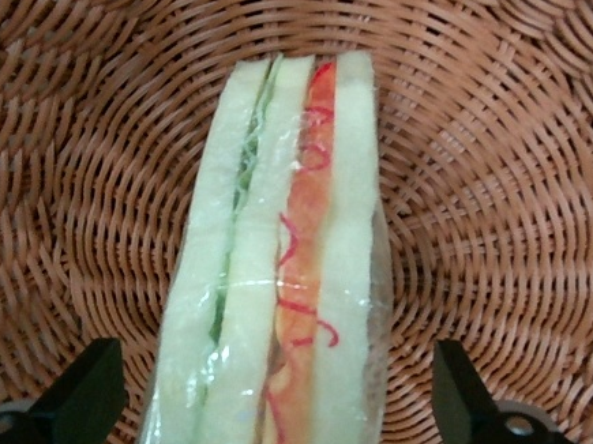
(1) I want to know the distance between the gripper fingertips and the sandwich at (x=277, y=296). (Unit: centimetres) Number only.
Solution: 5
